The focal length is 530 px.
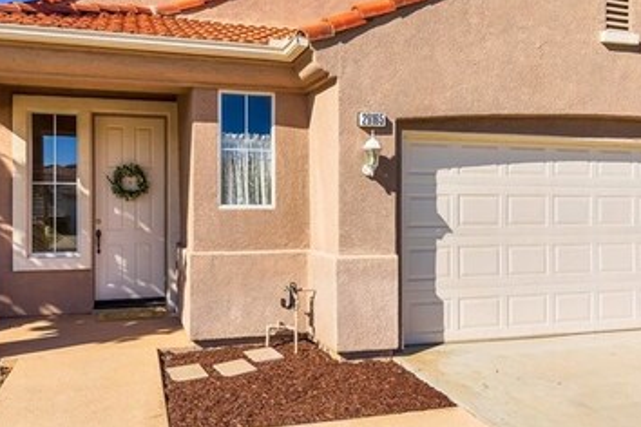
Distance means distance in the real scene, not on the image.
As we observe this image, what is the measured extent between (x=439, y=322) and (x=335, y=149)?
2.76 meters

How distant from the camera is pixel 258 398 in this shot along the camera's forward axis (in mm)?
5071

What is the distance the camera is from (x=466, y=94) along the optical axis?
6.98 metres

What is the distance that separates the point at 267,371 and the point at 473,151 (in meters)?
4.05

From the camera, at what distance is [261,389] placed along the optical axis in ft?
17.4

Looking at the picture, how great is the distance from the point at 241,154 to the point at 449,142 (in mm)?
2808

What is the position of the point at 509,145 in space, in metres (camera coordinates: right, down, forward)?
(2.60, -0.95, 7.60)

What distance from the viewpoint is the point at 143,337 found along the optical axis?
7054 mm

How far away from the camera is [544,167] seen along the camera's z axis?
7.82 meters

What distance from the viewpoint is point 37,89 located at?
7.70 metres

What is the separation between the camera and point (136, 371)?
573cm

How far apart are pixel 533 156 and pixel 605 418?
3.84m

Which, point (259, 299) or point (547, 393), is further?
point (259, 299)

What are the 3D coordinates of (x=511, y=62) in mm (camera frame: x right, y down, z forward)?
(2480, -1997, 7181)

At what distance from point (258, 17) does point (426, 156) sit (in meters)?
3.71

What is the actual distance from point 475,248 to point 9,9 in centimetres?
699

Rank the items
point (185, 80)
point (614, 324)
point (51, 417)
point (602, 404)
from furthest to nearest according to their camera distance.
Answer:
point (614, 324), point (185, 80), point (602, 404), point (51, 417)

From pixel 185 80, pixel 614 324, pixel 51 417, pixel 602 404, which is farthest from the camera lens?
pixel 614 324

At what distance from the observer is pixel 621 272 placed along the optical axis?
826 cm

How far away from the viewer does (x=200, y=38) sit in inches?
257

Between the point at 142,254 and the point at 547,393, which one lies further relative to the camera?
the point at 142,254

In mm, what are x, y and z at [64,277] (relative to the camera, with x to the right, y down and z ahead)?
(-4059, 1012, 7980)

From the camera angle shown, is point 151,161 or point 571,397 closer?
point 571,397
